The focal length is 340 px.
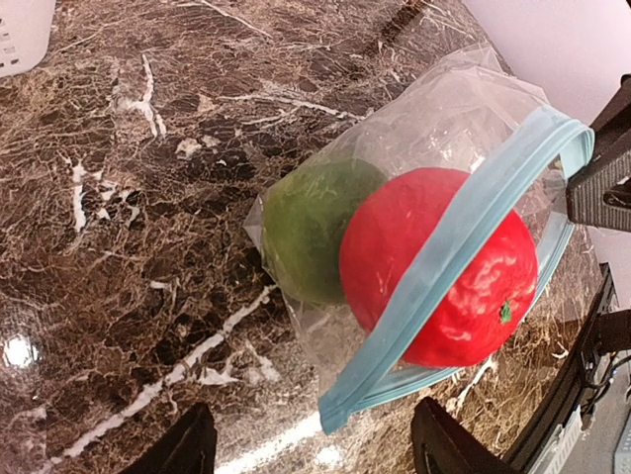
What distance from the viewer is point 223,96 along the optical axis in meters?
0.21

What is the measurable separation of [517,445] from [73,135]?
0.44 meters

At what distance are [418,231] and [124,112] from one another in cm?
17.9

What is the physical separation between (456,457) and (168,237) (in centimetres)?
16.1

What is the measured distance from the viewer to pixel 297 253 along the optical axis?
14.4 centimetres

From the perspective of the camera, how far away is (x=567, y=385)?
0.32 metres

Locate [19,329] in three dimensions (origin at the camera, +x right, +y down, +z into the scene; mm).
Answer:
(-144, 45, 117)

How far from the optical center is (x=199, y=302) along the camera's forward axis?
16.6 cm

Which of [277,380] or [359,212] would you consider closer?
[359,212]

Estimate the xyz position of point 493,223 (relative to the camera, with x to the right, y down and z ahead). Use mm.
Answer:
(44, -3, 77)

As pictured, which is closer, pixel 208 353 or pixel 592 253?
pixel 208 353

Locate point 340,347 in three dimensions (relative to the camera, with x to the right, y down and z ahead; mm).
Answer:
(15, 66, 195)

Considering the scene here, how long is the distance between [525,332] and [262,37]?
0.37m

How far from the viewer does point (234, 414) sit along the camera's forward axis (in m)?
0.16

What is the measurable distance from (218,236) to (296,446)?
12.7 centimetres

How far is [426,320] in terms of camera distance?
0.09 metres

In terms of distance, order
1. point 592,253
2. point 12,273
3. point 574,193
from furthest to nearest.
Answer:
point 592,253, point 12,273, point 574,193

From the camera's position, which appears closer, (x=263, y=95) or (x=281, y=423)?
(x=281, y=423)

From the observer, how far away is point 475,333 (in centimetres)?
9.7

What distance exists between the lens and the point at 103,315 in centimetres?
14.1

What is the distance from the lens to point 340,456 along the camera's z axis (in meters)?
0.17

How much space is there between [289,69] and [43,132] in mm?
182

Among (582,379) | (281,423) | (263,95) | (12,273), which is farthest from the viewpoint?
(582,379)
